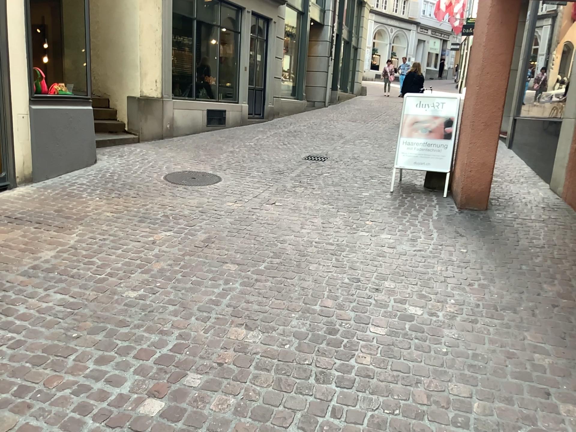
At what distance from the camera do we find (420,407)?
2.12 metres

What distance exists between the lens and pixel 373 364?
2.42 meters

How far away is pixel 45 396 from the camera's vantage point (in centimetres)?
213

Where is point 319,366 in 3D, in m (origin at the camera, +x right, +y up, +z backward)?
(0.18, -0.75, -2.39)

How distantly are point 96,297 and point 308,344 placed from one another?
4.57 feet

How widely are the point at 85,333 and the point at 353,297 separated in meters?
1.62

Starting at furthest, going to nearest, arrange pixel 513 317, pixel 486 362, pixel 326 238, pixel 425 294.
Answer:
pixel 326 238, pixel 425 294, pixel 513 317, pixel 486 362

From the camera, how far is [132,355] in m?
2.44

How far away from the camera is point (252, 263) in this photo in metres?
3.59

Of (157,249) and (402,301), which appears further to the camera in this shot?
(157,249)

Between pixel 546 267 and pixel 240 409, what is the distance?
267 centimetres

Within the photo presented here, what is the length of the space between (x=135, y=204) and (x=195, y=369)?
2867 mm

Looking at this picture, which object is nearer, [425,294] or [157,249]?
[425,294]

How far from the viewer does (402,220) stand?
15.2 ft

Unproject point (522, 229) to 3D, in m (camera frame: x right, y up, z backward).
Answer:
(2.20, -0.12, -4.41)

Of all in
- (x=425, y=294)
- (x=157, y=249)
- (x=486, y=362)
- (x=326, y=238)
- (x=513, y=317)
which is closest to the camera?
(x=486, y=362)

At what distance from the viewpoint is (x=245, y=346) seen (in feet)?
8.32

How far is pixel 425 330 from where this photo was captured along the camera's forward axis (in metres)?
2.73

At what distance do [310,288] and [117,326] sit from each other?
1240 millimetres

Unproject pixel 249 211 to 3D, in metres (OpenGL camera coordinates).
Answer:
(-0.33, 0.05, -4.78)

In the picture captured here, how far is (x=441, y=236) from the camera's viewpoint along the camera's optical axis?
13.8ft

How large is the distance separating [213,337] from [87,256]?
151 cm
